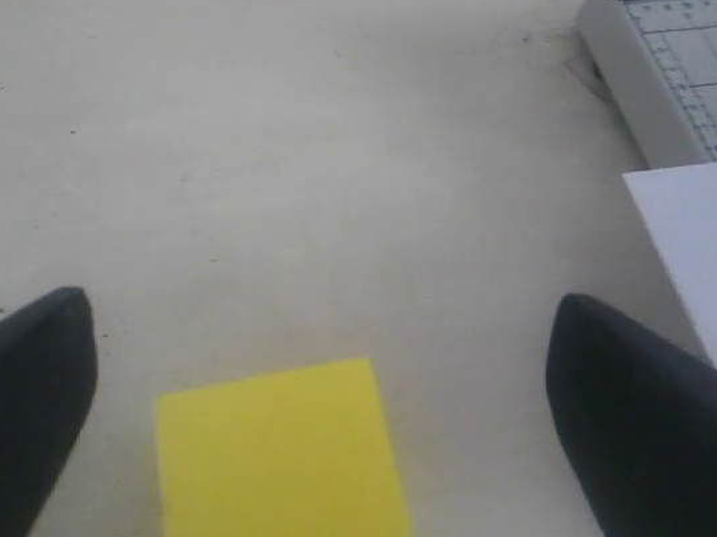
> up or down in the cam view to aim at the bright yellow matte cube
down
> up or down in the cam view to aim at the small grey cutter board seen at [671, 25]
up
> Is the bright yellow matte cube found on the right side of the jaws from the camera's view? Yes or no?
no
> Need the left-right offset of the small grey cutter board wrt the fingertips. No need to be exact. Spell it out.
sixteen centimetres right
